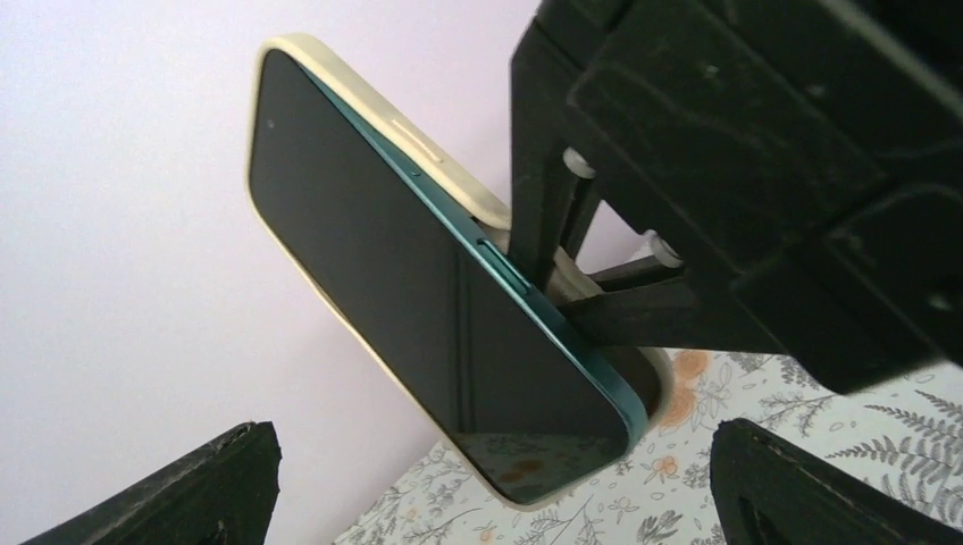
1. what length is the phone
Approximately 146 mm
